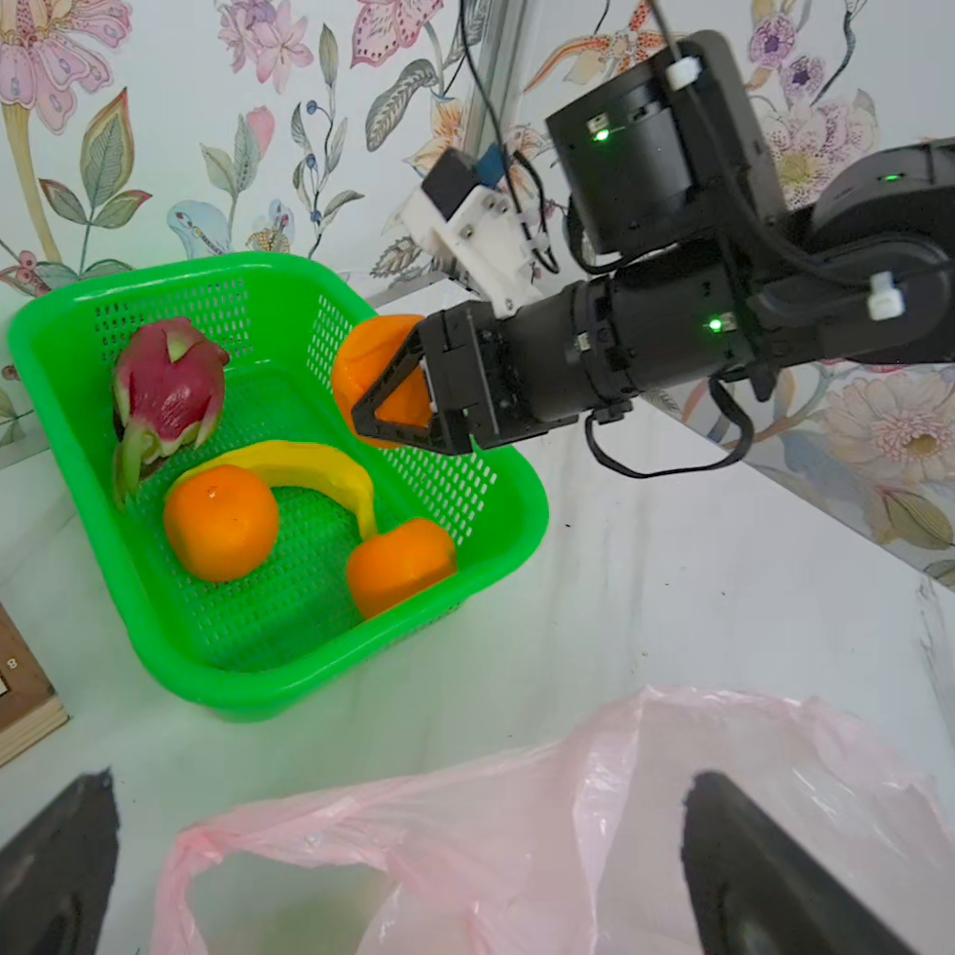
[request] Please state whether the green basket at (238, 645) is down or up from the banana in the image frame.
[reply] down
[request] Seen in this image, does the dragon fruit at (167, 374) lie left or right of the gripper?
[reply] left
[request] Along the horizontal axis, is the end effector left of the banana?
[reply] no
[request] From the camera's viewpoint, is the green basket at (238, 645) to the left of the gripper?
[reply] yes
